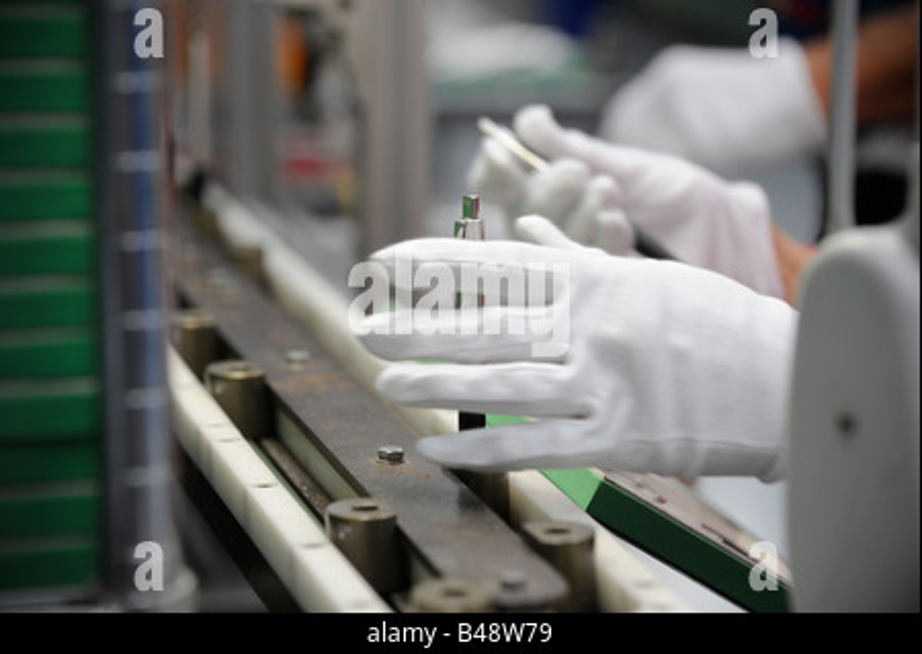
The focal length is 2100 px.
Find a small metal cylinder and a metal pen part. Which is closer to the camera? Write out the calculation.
Small metal cylinder: pixel (369, 542), depth ~ 92.7 cm
Metal pen part: pixel (470, 232), depth ~ 102.9 cm
Comparison: 92.7 < 102.9
Closer: small metal cylinder
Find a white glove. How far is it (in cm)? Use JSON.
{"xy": [607, 372], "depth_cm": 95.1}
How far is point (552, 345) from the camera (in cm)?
96.4
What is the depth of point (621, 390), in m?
0.95
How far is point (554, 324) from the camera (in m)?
0.96
